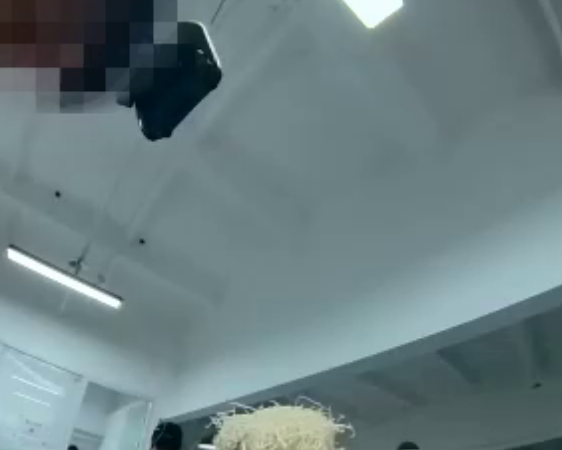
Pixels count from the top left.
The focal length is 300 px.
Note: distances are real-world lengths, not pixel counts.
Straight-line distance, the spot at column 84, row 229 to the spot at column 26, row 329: 143 cm.
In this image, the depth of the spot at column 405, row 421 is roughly 555 cm.
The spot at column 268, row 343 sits 257 cm from the camera.
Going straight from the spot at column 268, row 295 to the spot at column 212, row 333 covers 110 cm.
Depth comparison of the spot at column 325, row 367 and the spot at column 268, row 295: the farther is the spot at column 268, row 295.
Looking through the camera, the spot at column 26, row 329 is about 288 cm away.
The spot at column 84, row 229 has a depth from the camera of 321 cm.
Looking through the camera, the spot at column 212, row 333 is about 356 cm away.
